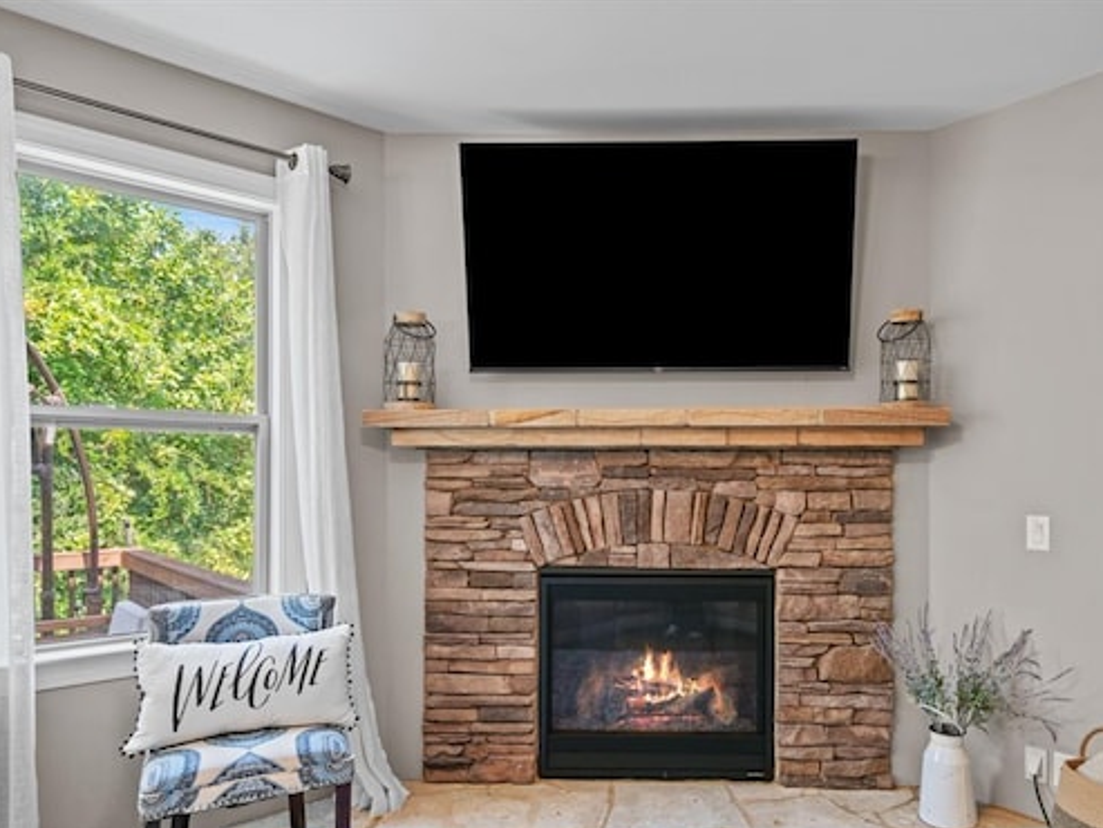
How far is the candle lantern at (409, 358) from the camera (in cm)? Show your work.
Edge pixels: (410, 311), (408, 405)
True size ≈ 33.7 cm
Apparent size = √((410 − 408)² + (405 − 311)²) = 94 px
Focal length ≈ 770 px
Depth = focal length × true size ÷ apparent size = 770 × 33.7 ÷ 94 = 276.1 cm
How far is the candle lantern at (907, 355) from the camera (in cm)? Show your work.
Edge pixels: (904, 308), (904, 402)
True size ≈ 33.4 cm
Apparent size = 402 − 308 = 94 px
Depth = focal length × true size ÷ apparent size = 770 × 33.4 ÷ 94 = 273.6 cm
